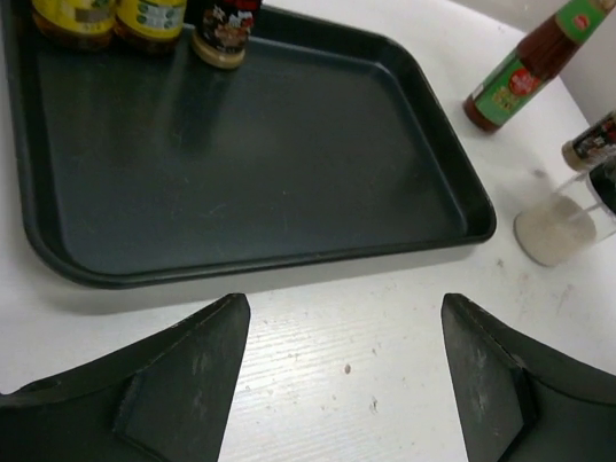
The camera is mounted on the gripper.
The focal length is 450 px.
[INFO] the plain black tray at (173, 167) from gripper fingertips: 7.4 inches.
[INFO] end effector tip to the yellow-labelled bottle at (73, 4) distance: 10.0 inches.
